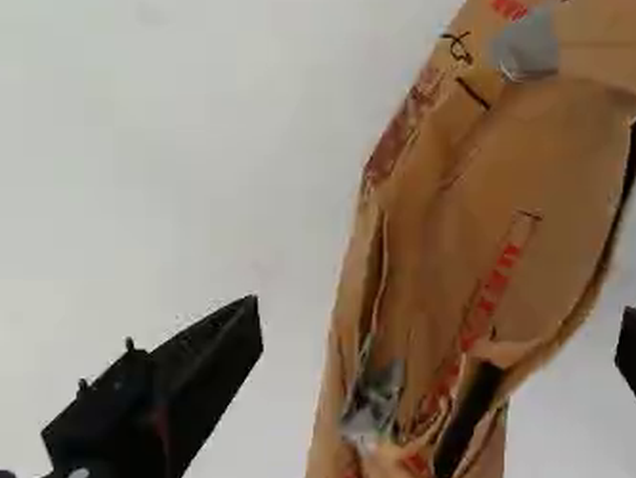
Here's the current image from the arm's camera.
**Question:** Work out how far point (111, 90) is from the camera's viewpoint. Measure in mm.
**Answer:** Around 465 millimeters.

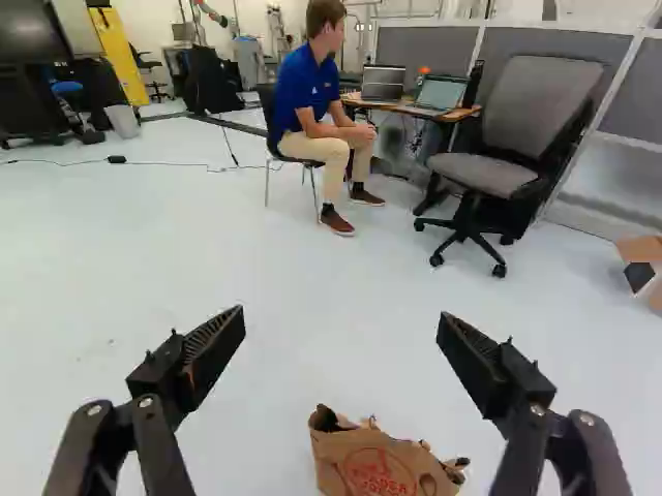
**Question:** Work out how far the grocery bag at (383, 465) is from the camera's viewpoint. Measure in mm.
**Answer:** Around 568 millimeters.

